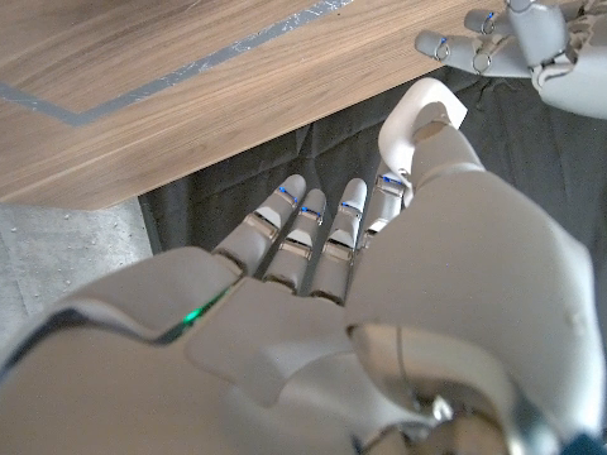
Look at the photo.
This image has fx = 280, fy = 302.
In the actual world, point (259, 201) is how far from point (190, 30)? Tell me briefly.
My estimate is 34.4 centimetres.
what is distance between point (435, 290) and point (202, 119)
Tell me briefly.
It comes to 45.9 centimetres.
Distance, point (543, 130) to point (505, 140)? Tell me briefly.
Approximately 8.5 centimetres.
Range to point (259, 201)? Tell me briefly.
Roughly 61.9 centimetres.
